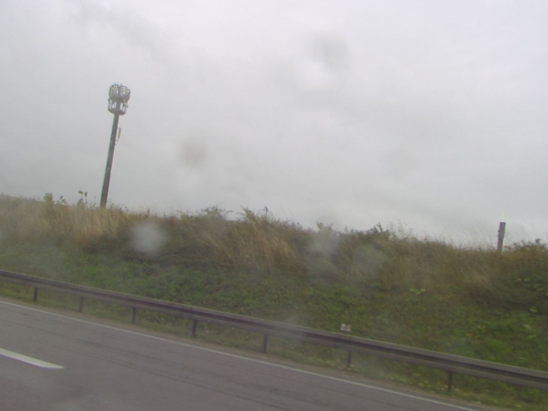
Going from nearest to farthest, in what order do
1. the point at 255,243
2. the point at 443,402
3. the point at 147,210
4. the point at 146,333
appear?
the point at 443,402 → the point at 146,333 → the point at 255,243 → the point at 147,210

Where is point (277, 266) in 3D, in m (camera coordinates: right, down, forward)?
(0.10, 1.91, 17.84)

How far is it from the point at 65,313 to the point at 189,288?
4811 mm

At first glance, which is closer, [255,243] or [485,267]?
[485,267]

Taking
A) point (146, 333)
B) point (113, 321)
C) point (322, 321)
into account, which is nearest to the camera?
point (146, 333)

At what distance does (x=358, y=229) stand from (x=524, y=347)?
6.98 meters

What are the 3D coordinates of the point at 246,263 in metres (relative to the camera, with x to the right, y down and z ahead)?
(-0.92, 1.88, 18.23)

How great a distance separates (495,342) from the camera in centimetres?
1310

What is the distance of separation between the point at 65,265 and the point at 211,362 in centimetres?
1300

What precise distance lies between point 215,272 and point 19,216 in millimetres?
12275

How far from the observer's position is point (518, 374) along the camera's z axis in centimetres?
988

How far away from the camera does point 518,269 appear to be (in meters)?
15.4

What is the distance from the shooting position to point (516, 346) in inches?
512

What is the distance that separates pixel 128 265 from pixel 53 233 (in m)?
5.35

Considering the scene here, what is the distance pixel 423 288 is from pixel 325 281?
9.32 ft

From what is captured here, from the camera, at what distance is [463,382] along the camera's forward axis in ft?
39.4

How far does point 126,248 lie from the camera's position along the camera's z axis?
66.2ft

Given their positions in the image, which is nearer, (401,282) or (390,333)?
(390,333)

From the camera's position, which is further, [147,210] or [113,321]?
[147,210]

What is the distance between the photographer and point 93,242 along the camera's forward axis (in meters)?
21.3

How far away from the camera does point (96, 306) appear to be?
55.5ft

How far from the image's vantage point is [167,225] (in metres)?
21.6

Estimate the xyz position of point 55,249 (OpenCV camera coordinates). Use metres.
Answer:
(-8.89, 1.69, 21.58)
